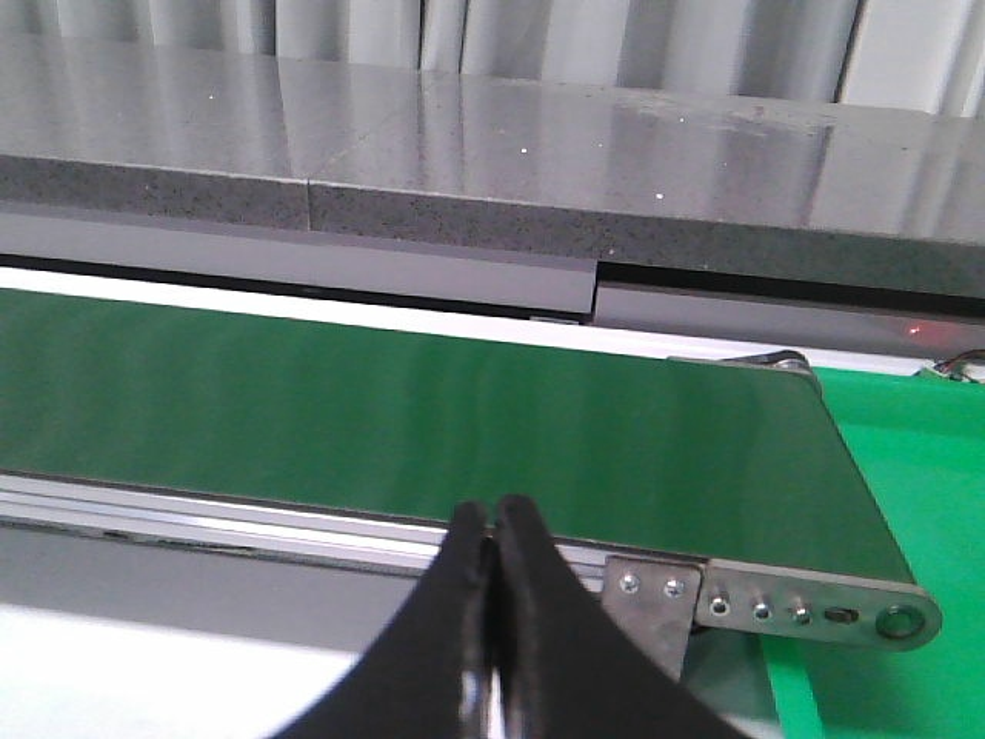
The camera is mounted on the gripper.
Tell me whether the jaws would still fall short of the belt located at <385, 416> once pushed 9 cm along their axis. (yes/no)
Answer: Yes.
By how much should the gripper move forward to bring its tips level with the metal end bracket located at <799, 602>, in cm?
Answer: 12.1 cm.
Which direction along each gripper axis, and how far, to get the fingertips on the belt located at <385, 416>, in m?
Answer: 0.050 m to the left; 0.074 m down; 0.207 m forward.
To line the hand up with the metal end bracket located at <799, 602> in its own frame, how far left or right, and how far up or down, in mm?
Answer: 105 mm to the right; 104 mm down.
